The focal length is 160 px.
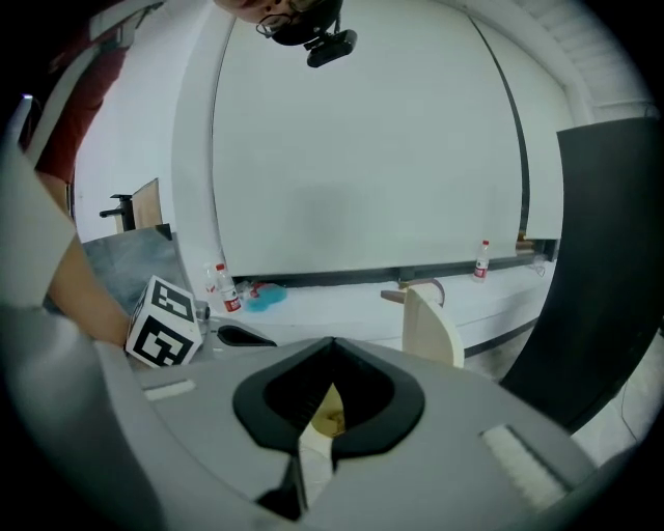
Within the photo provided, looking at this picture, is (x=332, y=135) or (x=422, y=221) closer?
(x=332, y=135)

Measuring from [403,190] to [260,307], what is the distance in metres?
0.778

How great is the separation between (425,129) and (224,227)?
100.2 centimetres

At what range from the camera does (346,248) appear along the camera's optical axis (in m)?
0.664

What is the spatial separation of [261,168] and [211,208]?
0.314m

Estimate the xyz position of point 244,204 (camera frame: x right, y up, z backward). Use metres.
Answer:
(-0.389, 0.256, -0.608)

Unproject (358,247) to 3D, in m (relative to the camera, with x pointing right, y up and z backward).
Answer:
(0.107, 0.068, -0.662)

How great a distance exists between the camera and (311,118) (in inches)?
19.49

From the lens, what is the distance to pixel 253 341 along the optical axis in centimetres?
22.1

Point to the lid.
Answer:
[431,327]

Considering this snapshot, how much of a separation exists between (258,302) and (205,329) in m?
0.513

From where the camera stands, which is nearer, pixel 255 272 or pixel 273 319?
pixel 273 319

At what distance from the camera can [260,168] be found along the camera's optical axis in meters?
0.561

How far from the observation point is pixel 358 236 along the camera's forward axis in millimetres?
648

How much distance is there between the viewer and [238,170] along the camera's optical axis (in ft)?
1.840

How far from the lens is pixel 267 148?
21.04 inches

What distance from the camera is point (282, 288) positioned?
2.462ft

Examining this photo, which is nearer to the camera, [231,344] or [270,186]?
[231,344]
